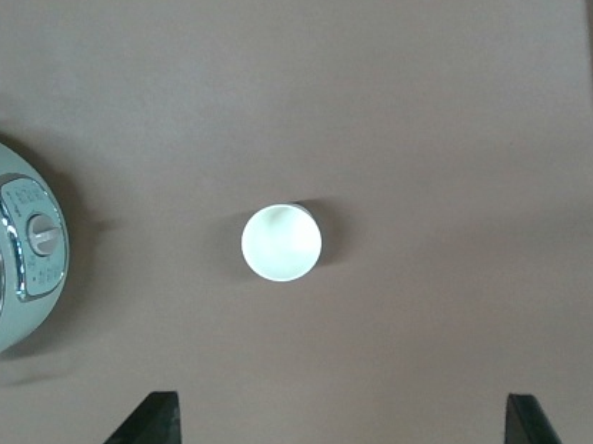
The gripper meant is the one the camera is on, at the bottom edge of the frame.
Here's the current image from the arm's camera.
Q: Give me the side offset to the round white cup, measured from the fingertips. Answer in a sentence.
A: My estimate is 0.083m left.
Q: gripper pushed 0.9m where it points... still short of the round white cup?
A: no
Q: Where does the round white cup lie vertically with respect to the gripper's line of approach, according to the wrist camera? Answer in a sentence.
A: Shift 0.006m up to line up.
